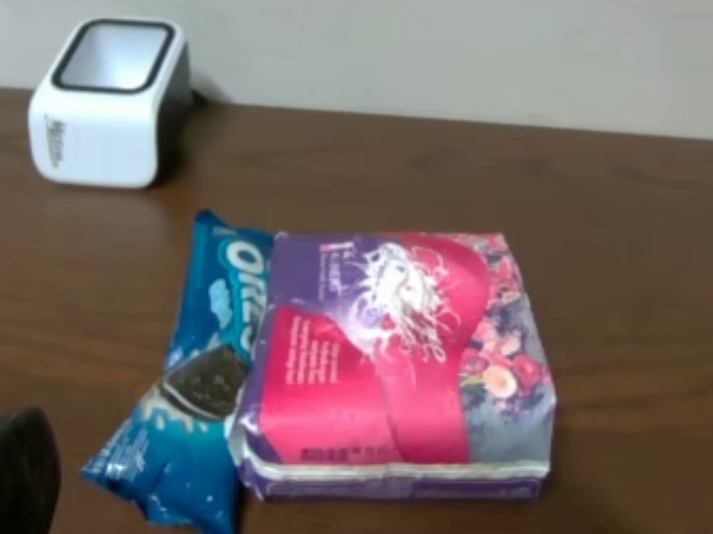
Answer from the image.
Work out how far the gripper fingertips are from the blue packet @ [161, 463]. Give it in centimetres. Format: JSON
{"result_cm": 18.3}

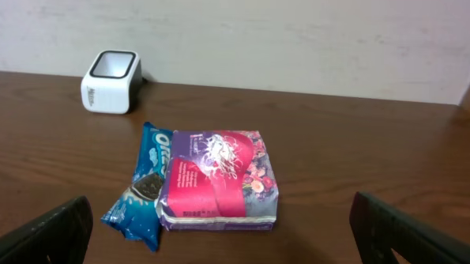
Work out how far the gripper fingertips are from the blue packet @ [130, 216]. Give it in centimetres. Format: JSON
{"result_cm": 18.3}

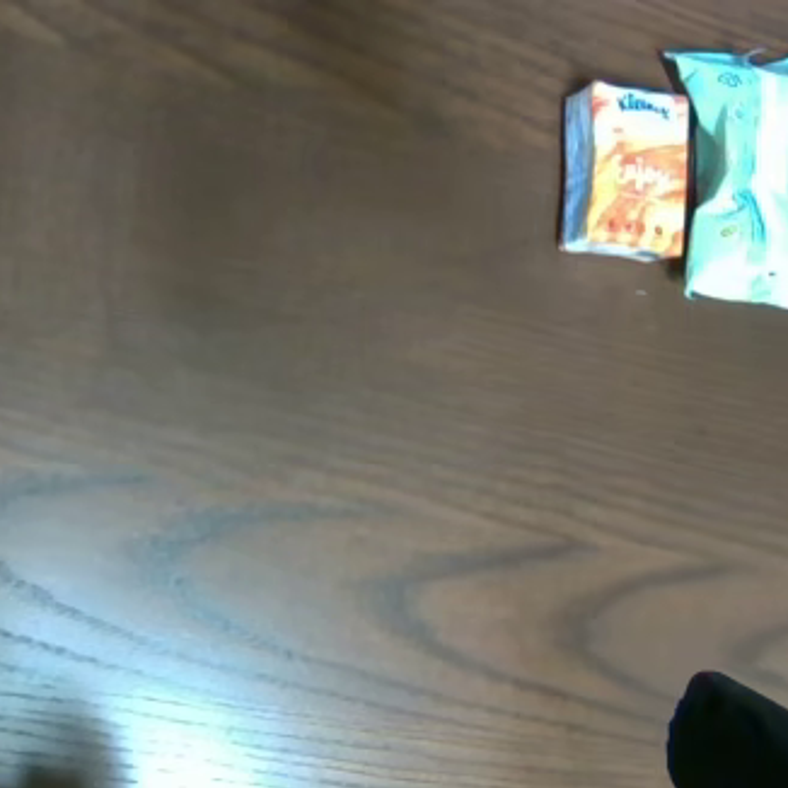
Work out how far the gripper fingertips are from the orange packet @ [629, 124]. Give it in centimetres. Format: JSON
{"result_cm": 34.9}

